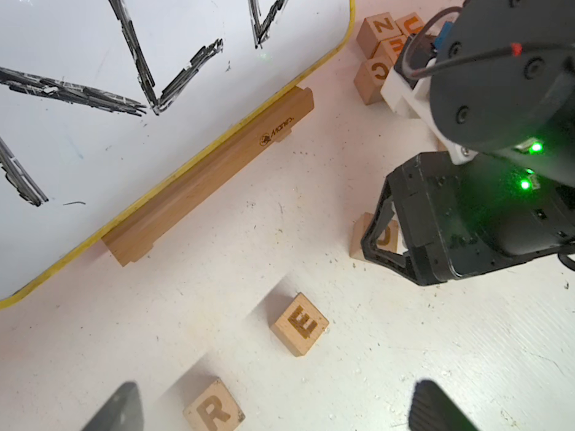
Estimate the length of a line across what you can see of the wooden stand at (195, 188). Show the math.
True size ≈ 18.9 cm
Edge pixels: (113, 253), (313, 95)
Apparent size = √((313 − 113)² + (253 − 95)²) = 255 px
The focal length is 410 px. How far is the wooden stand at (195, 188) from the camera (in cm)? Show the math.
Depth = focal length × true size ÷ apparent size = 410 × 18.9 ÷ 255 = 30.4 cm
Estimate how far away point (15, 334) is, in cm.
29.1
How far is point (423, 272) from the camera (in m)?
0.250
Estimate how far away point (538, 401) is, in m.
0.325
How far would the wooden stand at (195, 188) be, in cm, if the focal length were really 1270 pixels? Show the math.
Depth = focal length × true size ÷ apparent size = 1270 × 18.9 ÷ 255 = 94.1 cm
